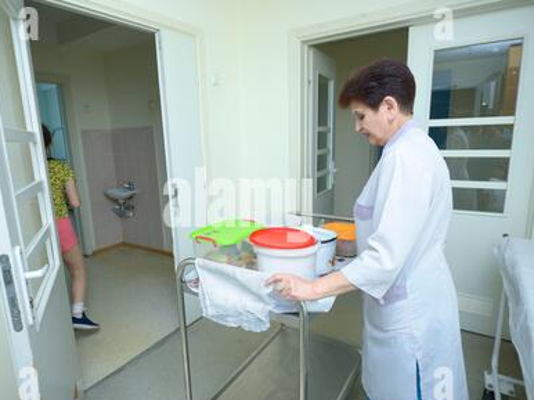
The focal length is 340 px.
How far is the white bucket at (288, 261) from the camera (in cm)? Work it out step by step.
Opposite edges: (256, 263), (316, 261)
True span ≈ 17.2 cm
Apparent span = √((316 − 256)² + (263 − 261)²) = 60 px
Distance = focal length × true span / apparent span = 340 × 17.2 / 60 = 97.5 cm
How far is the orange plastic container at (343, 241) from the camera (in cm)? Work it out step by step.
Opposite edges: (340, 220), (340, 256)
True span ≈ 14.2 cm
Apparent span = 256 − 220 = 36 px
Distance = focal length × true span / apparent span = 340 × 14.2 / 36 = 134.1 cm
